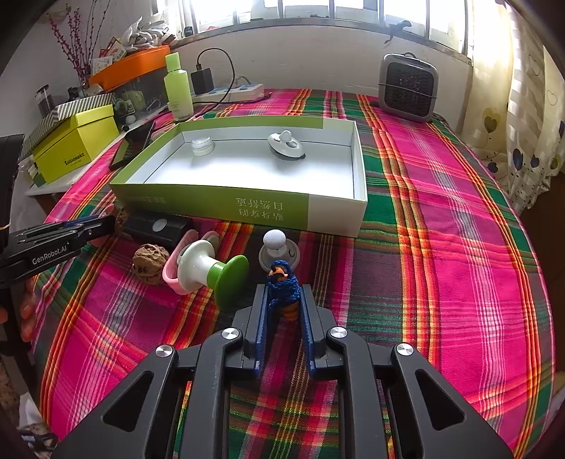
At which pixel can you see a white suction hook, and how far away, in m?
[286,144], 0.211 m

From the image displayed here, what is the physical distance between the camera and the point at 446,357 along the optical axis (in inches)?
3.55

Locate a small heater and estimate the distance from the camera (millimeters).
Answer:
(407, 86), 280 millimeters

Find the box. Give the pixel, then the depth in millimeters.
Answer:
(332, 208), 137 millimeters

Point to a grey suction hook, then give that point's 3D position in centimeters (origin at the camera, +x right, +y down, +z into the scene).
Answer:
(277, 247), at (-0.2, 0.6, 12.2)

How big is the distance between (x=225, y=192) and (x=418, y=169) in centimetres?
21.7

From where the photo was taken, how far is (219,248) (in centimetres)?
15.7

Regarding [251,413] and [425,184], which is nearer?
[251,413]

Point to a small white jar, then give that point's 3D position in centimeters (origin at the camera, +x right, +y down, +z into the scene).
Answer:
[202,145], at (-9.6, -11.1, 23.8)

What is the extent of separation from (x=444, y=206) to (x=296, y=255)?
16.3 cm

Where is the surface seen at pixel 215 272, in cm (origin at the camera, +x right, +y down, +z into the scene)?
(-3.5, 1.9, 11.3)

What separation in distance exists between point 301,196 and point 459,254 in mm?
142

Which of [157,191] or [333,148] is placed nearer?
[157,191]

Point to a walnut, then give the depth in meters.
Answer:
[150, 263], 0.122 meters

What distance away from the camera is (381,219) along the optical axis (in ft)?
0.539

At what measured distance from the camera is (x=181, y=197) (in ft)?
0.522

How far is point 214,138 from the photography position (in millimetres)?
267

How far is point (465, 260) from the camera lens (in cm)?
13.1

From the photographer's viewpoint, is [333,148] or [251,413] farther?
[333,148]

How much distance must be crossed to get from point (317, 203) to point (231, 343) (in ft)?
0.321

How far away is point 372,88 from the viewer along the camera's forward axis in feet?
1.559

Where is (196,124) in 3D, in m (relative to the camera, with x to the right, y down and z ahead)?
(-0.117, -0.156, 0.256)

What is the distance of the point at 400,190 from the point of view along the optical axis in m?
0.186
